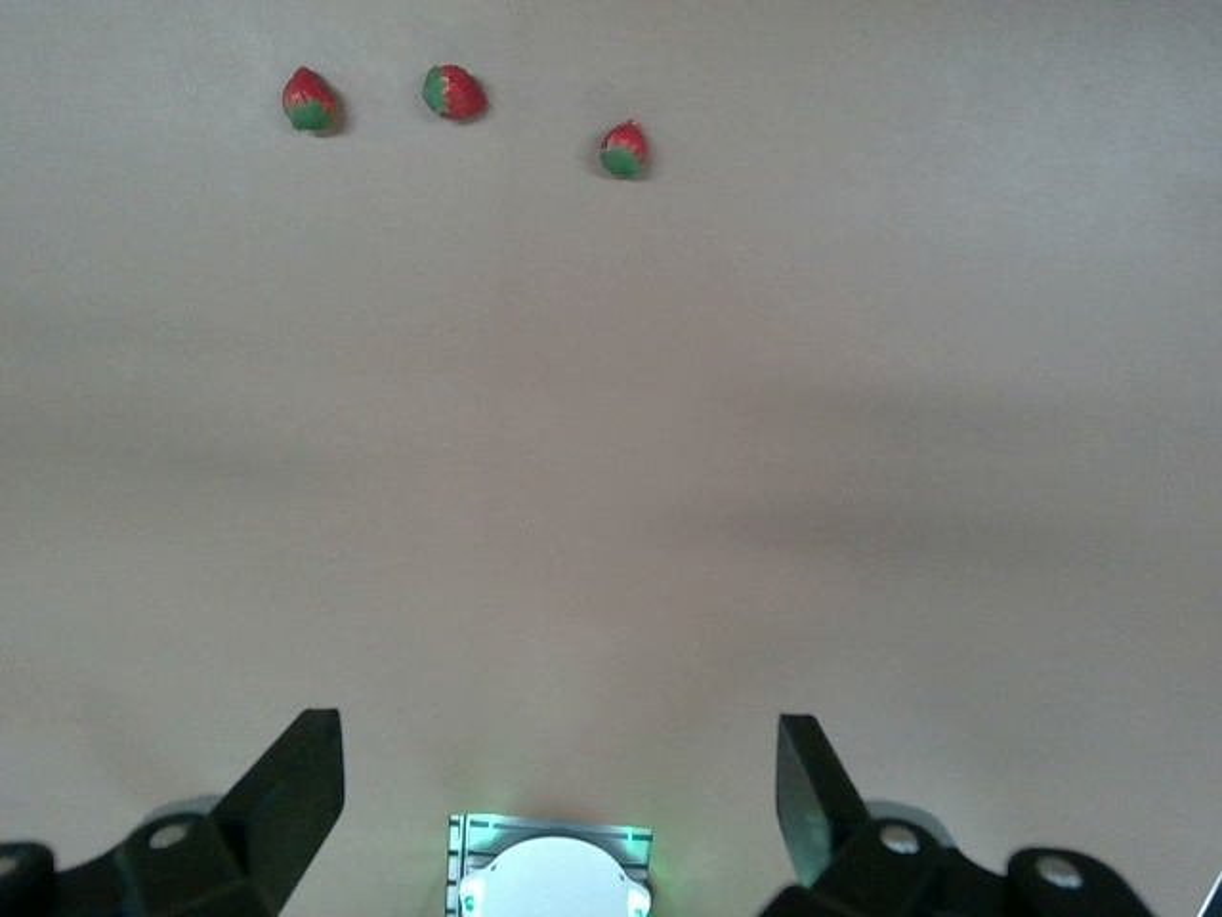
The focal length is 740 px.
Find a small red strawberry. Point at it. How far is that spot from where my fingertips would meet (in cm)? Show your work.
Where the fingertips would meet: at (567, 730), depth ≈ 16.4 cm
Small red strawberry: at (455, 96), depth ≈ 47.1 cm
Ahead = object depth - fingertip depth = 47.1 - 16.4 = 30.7 cm
Right of the fingertips ≈ -9.2 cm
Down from the fingertips ≈ -29.4 cm
Straight-line distance = √(ahead² + right² + down²) = √(30.7² + (-9.2)² + (-29.4)²) = 43.5 cm
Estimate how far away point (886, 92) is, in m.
0.494
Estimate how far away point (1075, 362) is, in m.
0.556
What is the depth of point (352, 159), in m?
0.508
